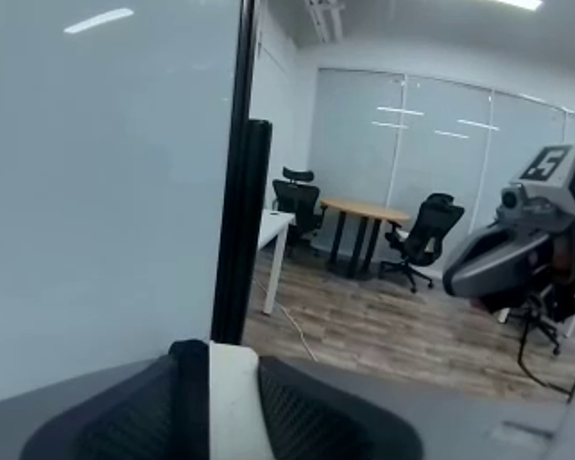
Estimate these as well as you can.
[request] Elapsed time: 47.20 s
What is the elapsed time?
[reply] 47.20 s
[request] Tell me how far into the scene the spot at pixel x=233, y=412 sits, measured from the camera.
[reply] 9.3 cm
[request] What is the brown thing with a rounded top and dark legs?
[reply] It is a wooden-topped table.
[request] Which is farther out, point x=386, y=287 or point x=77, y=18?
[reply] Point x=386, y=287
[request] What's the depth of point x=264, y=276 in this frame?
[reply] 260.3 cm
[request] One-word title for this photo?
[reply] Office
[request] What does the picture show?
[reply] A wrist or gripper camera view of an office-like room with a table, black chairs, glass panels and a wood-look floor, with robotic equipment at the right.
